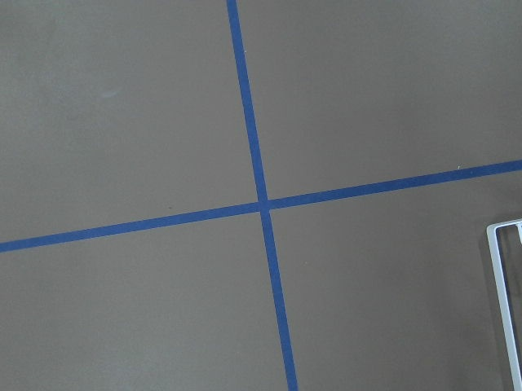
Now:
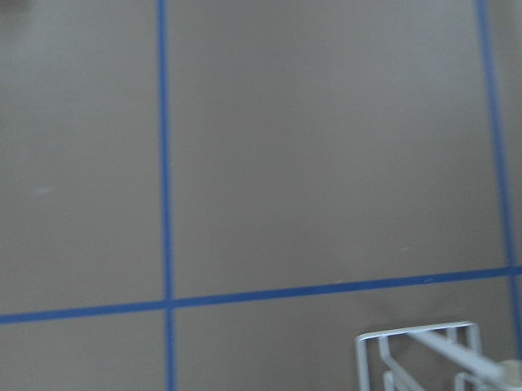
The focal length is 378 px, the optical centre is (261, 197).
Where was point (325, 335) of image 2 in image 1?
[447, 227]
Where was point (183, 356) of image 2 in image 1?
[285, 261]
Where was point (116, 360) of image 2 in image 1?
[213, 269]
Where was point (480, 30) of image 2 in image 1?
out of view
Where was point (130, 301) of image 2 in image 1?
[220, 206]
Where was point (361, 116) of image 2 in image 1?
out of view
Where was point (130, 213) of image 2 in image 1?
[209, 108]
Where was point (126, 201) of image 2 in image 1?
[203, 95]
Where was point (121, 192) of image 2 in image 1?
[197, 86]
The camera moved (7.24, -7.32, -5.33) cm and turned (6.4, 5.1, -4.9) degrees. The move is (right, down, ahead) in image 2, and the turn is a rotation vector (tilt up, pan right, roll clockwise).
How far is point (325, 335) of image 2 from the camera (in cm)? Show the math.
In image 1: (447, 227)
Lens distortion: small
With the camera's turn undone = (447, 227) rotated by (-6.4, -5.1, 4.9) degrees = (405, 282)
Disparity in x = 405 - 325 = 80 px
Pixels from centre = 405 - 261 = 144 px
Depth = (focal length * move right - pixels from centre * move ahead) / disparity = (378 * 7.24 - 144 * (-5.33)) / 80 = (2736.72 - (-767.52)) / 80 = 3504.24 / 80 = 43.8 cm
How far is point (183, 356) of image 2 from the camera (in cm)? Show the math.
In image 1: (285, 261)
Lens distortion: small
With the camera's turn undone = (285, 261) rotated by (-6.4, -5.1, 4.9) degrees = (244, 306)
Disparity in x = 244 - 183 = 61 px
Pixels from centre = 244 - 261 = -17 px
Depth = (focal length * move right - pixels from centre * move ahead) / disparity = (378 * 7.24 - (-17) * (-5.33)) / 61 = (2736.72 - 90.61) / 61 = 2646.11 / 61 = 43.4 cm
